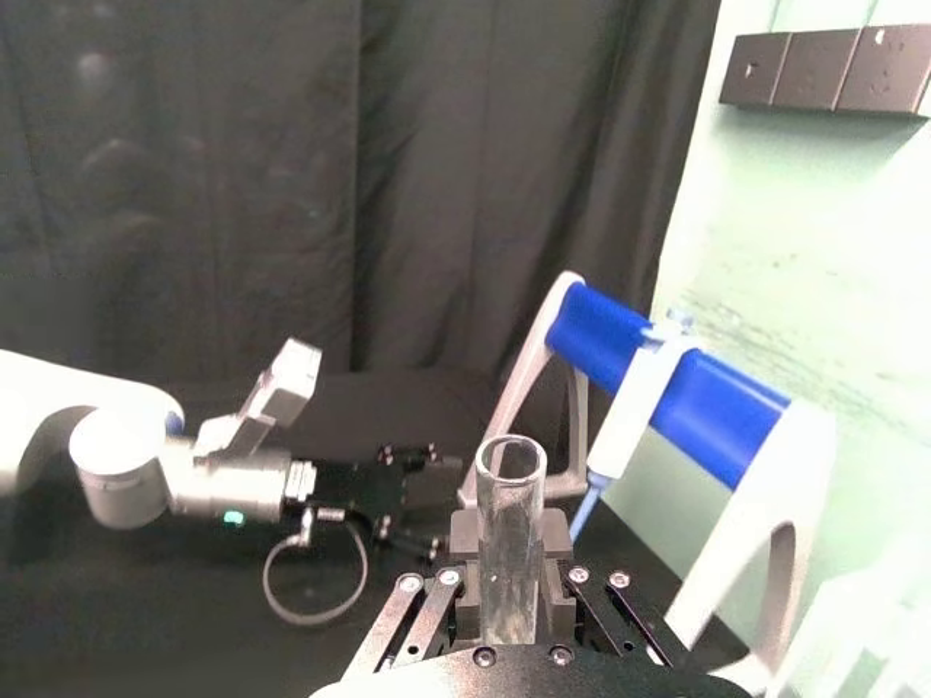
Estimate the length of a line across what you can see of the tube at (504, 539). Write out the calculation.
Physical size ≈ 1.7 cm
Edge pixels: (479, 539), (540, 539)
Apparent size = 540 − 479 = 61 px
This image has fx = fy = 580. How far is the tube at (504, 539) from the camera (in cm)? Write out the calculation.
Depth = focal length × physical size / apparent size = 580 × 1.7 / 61 = 16.2 cm
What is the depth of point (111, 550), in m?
0.518
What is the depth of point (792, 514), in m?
0.367
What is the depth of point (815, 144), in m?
0.722
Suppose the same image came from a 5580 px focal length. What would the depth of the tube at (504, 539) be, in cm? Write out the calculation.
Depth = focal length × physical size / apparent size = 5580 × 1.7 / 61 = 155.5 cm
